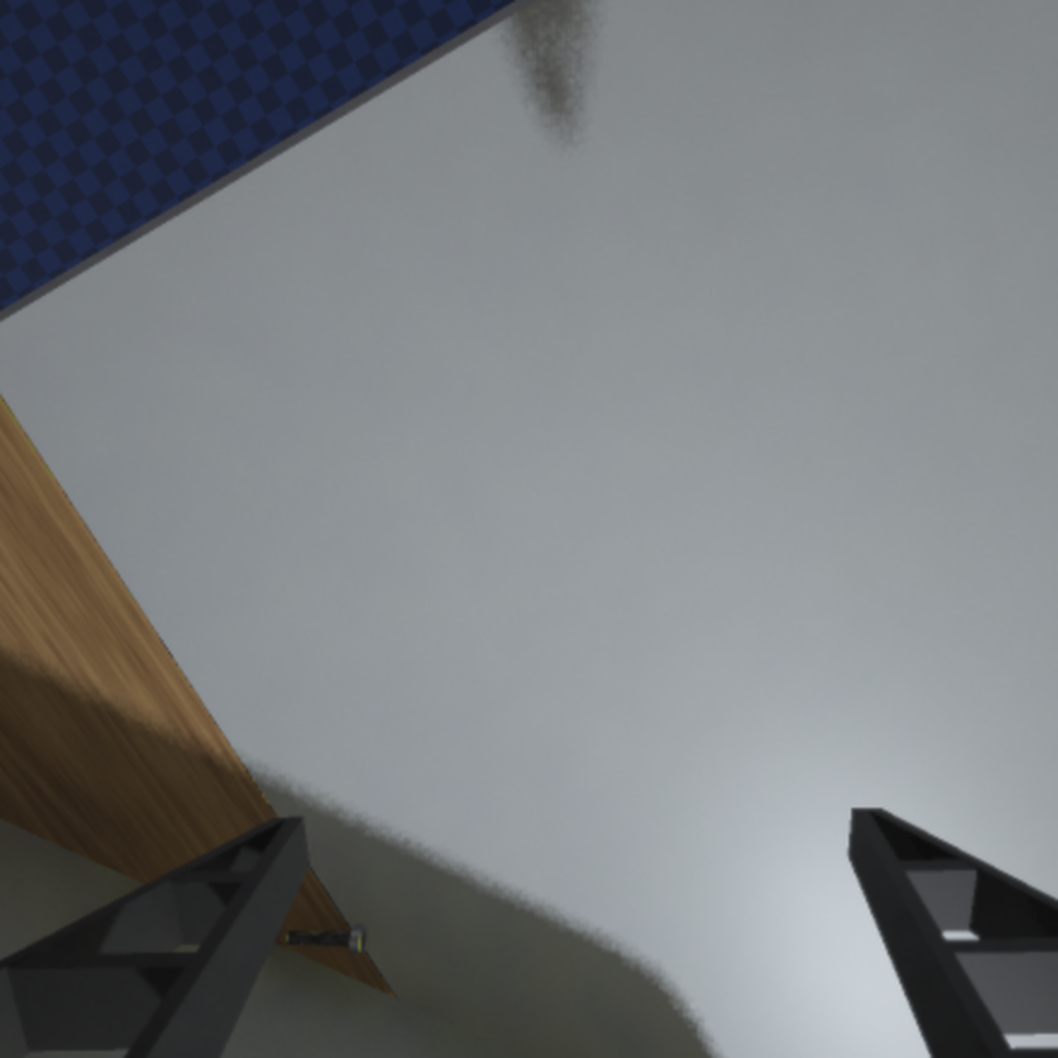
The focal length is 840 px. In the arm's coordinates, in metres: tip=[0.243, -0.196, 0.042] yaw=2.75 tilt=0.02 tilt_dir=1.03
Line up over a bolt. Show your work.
Bolt: at (330, 938)
Where the gripper would land: (587, 605)
Offset right in the picture ~ -0.056 m
Offset up in the picture ~ -0.072 m
Picture right, in the arm's axes = (cos(yaw), sin(yaw)) = (cos(2.75), sin(2.75)) = (-0.924, 0.382)
Picture up, in the arm's axes = (-sin(yaw), cos(yaw)) = (-0.382, -0.924)
Move = offset right * picture right + offset up * picture up = -0.056 * (-0.924, 0.382) + (-0.072) * (-0.382, -0.924) = (0.079, 0.045) m
Target = tip + move = (0.243, -0.196) + (0.079, 0.045) = (0.322, -0.151) m
Length of the move = sqrt(0.079**2 + 0.045**2) = 0.091 m
Lined up before the move (within 0.02 m)? 0.091 >= 0.02, so no
